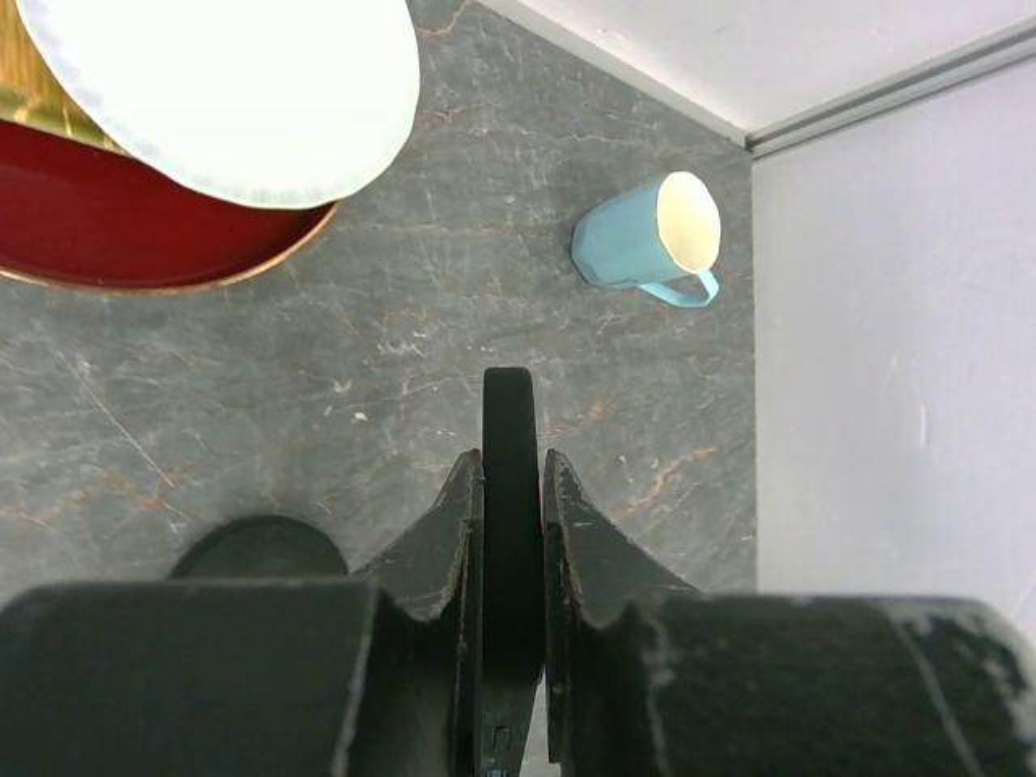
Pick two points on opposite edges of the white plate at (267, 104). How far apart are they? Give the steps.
Actual size ≈ 18.3 cm
Edge pixels: (80, 104), (415, 104)
Size in pixels = 415 − 80 = 335 px
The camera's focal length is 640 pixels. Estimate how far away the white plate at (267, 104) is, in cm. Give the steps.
Depth = focal length × actual size ÷ size in pixels = 640 × 18.3 ÷ 335 = 35.0 cm
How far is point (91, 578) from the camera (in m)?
0.336
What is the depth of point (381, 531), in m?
0.443
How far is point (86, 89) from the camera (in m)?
0.296
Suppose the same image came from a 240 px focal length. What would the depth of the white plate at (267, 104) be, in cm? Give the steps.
Depth = focal length × actual size ÷ size in pixels = 240 × 18.3 ÷ 335 = 13.1 cm
